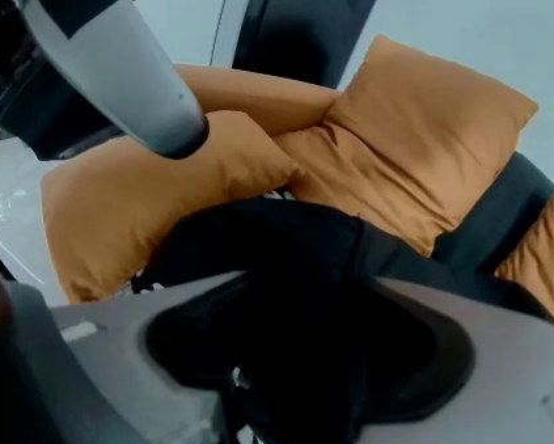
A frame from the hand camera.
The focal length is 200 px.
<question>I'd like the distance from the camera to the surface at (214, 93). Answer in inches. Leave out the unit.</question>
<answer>12.0</answer>
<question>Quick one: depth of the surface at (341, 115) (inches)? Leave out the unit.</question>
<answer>14.0</answer>
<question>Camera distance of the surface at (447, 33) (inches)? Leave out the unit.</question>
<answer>9.1</answer>
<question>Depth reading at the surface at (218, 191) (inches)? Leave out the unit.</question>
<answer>9.2</answer>
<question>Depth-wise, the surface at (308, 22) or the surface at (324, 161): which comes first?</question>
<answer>surface at (324, 161)</answer>
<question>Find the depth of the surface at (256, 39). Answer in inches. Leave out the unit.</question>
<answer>15.3</answer>
